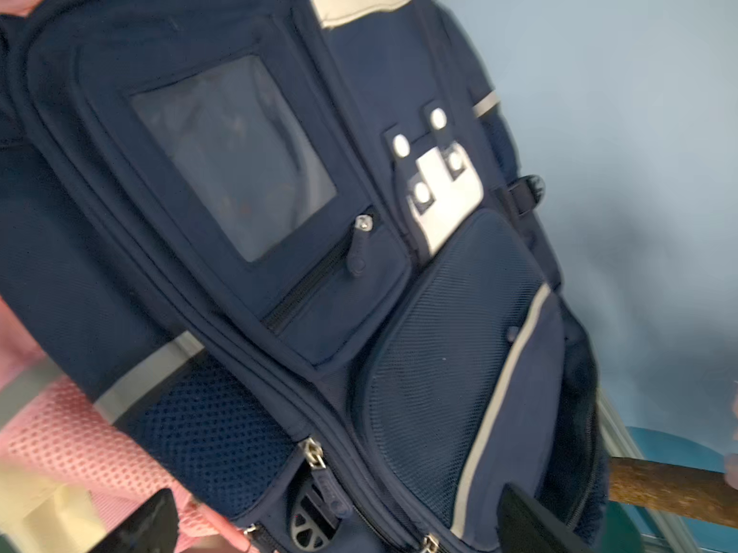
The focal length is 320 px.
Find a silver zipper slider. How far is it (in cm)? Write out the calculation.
Pixel: (335, 496)
Edges: (304, 440), (347, 517)
Apparent size = sqrt((347 - 304)**2 + (517 - 440)**2) = 88 px
Real size ~ 4.3 cm
Depth = focal length * real size / apparent size = 320 * 4.3 / 88 = 15.6 cm
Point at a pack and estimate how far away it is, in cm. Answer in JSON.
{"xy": [240, 203], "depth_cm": 15.5}
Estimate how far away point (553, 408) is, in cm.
26.8
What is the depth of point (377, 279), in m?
0.191
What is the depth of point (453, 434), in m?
0.199
